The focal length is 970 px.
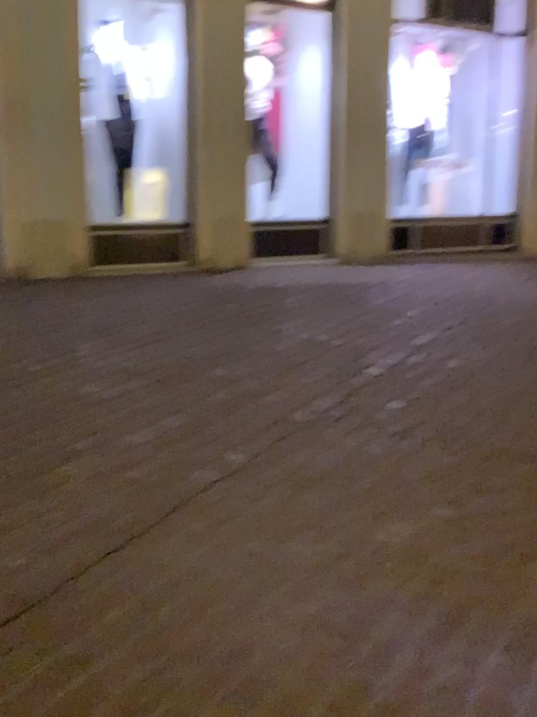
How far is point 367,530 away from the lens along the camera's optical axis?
10.7 ft

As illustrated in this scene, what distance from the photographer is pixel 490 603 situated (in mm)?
2874

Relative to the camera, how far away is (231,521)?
3.22 metres

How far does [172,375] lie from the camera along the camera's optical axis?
4.63 metres

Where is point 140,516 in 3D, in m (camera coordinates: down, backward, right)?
(0.51, -3.19, -0.41)

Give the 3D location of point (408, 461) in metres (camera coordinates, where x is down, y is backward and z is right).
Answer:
(0.42, -3.91, 0.57)

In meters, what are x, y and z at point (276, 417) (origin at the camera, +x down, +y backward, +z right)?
(0.25, -4.25, 0.04)

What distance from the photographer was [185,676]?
2399 mm

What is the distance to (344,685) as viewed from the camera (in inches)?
95.2

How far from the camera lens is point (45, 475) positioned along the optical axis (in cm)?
343

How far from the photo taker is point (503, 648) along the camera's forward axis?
2.65 meters

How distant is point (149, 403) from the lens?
4.24 m
